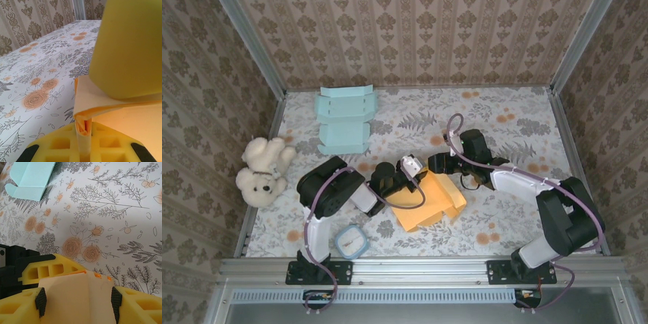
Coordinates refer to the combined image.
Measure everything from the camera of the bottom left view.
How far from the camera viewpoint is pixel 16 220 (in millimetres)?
359

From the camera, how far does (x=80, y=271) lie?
0.099 m

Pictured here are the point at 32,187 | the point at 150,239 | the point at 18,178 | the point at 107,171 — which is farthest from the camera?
the point at 18,178

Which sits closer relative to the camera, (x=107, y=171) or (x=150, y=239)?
(x=150, y=239)

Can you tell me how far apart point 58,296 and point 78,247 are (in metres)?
0.136

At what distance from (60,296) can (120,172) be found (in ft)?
0.740

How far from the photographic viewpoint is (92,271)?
7.93 inches

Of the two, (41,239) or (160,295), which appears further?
(41,239)

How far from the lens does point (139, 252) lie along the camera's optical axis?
17.5 cm

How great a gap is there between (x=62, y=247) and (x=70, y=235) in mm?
29

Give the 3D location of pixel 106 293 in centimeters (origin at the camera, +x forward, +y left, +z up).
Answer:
(12.2, -2.3, -4.6)

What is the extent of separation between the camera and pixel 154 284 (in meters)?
0.157

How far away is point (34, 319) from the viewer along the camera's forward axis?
0.069m

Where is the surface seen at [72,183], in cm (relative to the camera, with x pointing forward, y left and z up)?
(28.5, 2.0, 12.9)

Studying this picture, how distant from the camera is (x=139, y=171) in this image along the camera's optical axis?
0.210m

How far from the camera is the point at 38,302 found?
3.03 inches

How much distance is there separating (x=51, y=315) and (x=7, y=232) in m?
0.338
